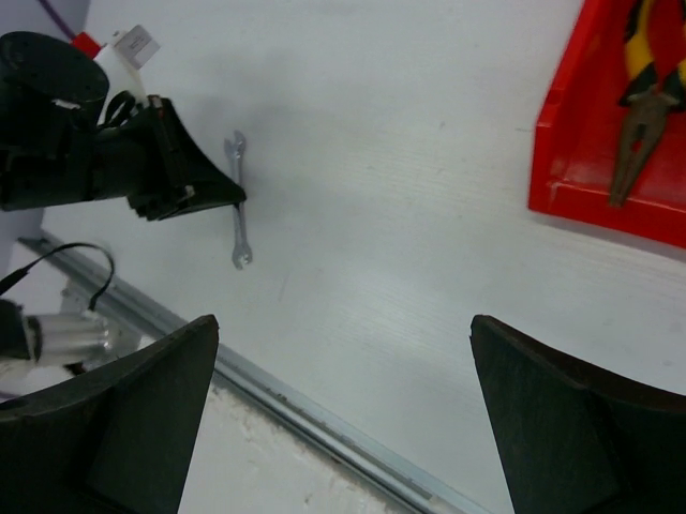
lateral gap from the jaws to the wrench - Left: 12 centimeters.
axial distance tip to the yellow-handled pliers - 14 centimeters.
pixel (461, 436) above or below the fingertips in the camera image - Below.
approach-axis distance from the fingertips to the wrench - 31 centimeters.
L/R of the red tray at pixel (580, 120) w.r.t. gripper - Right.
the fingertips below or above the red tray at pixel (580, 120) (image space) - Below.
